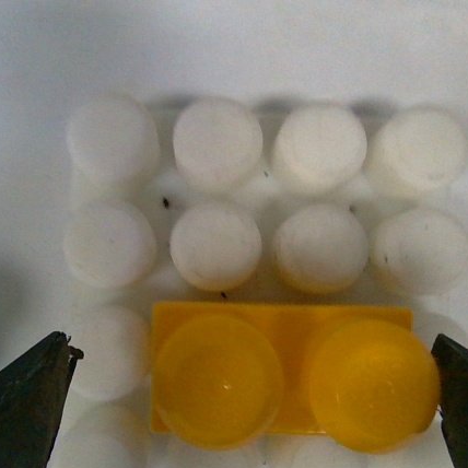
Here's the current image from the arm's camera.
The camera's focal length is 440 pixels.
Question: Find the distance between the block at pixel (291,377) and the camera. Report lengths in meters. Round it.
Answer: 0.10 meters

